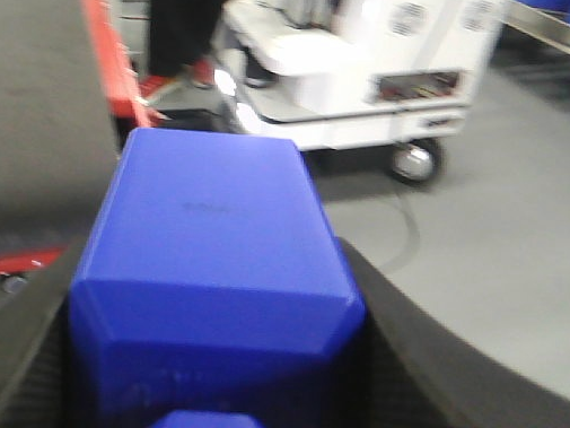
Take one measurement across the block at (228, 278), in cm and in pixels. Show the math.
Real size ≈ 4.4 cm
Edges: (73, 278), (353, 278)
Size in the image = 353 − 73 = 280 px
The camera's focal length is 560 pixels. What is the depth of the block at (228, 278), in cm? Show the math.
Depth = focal length × real size ÷ size in the image = 560 × 4.4 ÷ 280 = 8.8 cm
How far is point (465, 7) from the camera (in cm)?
156.5
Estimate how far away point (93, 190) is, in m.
0.533
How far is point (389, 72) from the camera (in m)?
1.609
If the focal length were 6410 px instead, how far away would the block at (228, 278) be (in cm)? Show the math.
Depth = focal length × real size ÷ size in the image = 6410 × 4.4 ÷ 280 = 100.7 cm
